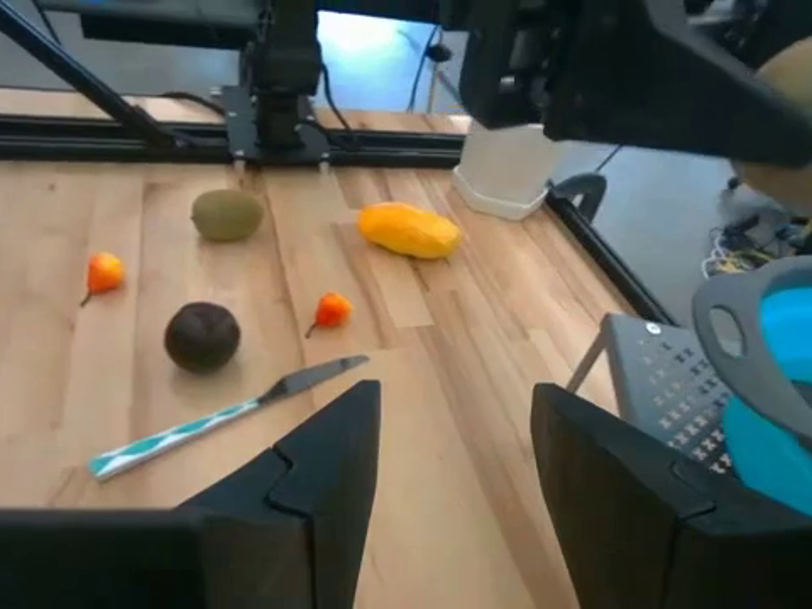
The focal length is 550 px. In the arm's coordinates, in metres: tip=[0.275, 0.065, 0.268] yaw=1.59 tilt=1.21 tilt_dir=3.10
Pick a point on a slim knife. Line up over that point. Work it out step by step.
Slim knife: at (136, 454)
Spot straight below the gripper: below the picture
Gap right in the picture ~ -0.162 m
Gap up in the picture ~ 0.146 m
Picture right, in the arm's axes = (cos(yaw), sin(yaw)) = (cos(1.59), sin(1.59)) = (-0.019, 1.000)
Picture up, in the arm's axes = (-sin(yaw), cos(yaw)) = (-1.000, -0.019)
Move = gap right * picture right + gap up * picture up = -0.162 * (-0.019, 1.000) + 0.146 * (-1.000, -0.019) = (-0.143, -0.165) m
New position = tip + move = (0.275, 0.065) + (-0.143, -0.165) = (0.132, -0.100) m
Length of the move = sqrt((-0.143)**2 + (-0.165)**2) = 0.218 m
Lined up before moving (within 0.02 m)? 0.218 >= 0.02, so no
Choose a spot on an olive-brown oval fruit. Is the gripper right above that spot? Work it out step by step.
Olive-brown oval fruit: at (203, 327)
Spot straight below the gripper: below the picture
Gap right in the picture ~ -0.139 m
Gap up in the picture ~ 0.242 m
Picture right, in the arm's axes = (cos(yaw), sin(yaw)) = (cos(1.59), sin(1.59)) = (-0.019, 1.000)
Picture up, in the arm's axes = (-sin(yaw), cos(yaw)) = (-1.000, -0.019)
Move = gap right * picture right + gap up * picture up = -0.139 * (-0.019, 1.000) + 0.242 * (-1.000, -0.019) = (-0.239, -0.144) m
New position = tip + move = (0.275, 0.065) + (-0.239, -0.144) = (0.036, -0.079) m
Length of the move = sqrt((-0.239)**2 + (-0.144)**2) = 0.279 m
Lined up (within 0.02 m)? 0.279 >= 0.02, so no
